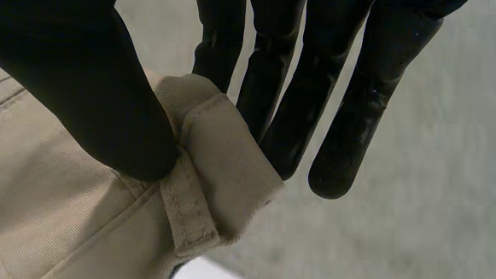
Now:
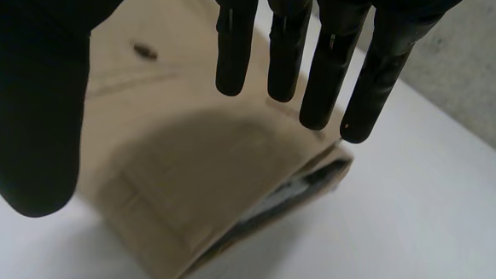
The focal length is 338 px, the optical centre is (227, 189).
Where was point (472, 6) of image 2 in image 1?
[348, 79]
